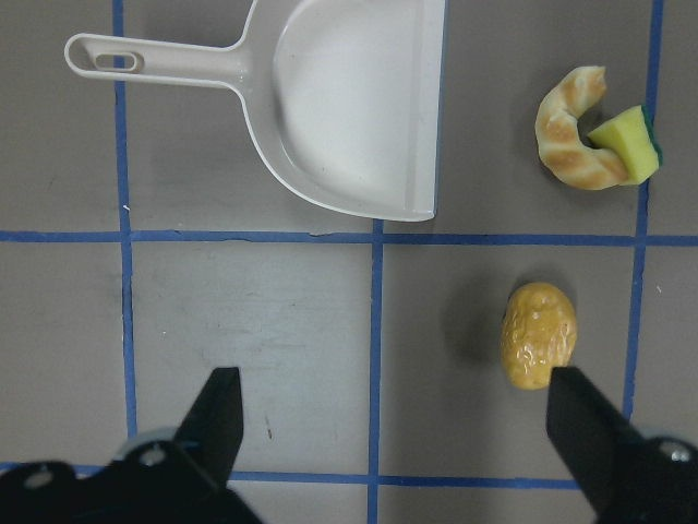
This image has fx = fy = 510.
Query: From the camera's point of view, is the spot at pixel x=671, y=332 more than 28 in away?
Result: Nope.
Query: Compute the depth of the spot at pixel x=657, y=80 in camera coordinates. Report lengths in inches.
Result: I'd estimate 17.7 in.
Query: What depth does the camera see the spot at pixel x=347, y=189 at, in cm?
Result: It's about 46.4 cm away.
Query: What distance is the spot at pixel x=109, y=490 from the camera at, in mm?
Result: It's roughly 89 mm from the lens.
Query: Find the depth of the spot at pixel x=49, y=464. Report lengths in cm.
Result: It's 9.5 cm away.
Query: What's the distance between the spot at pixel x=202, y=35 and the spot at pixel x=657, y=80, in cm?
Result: It comes to 40.8 cm.
